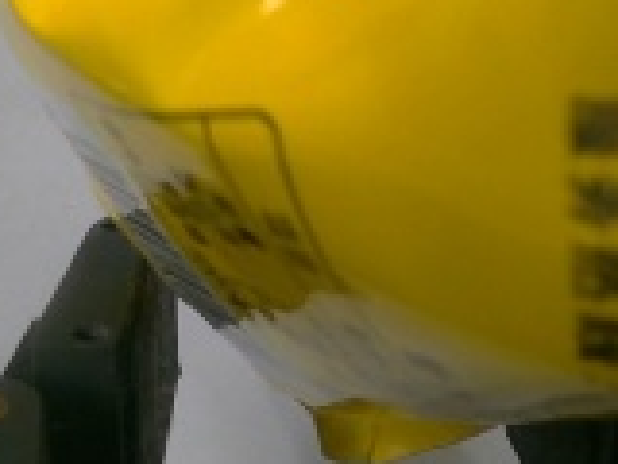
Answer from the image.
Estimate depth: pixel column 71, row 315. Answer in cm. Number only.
8.0
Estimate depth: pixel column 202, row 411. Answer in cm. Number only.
14.1
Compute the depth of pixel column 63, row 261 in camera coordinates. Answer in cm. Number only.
16.0
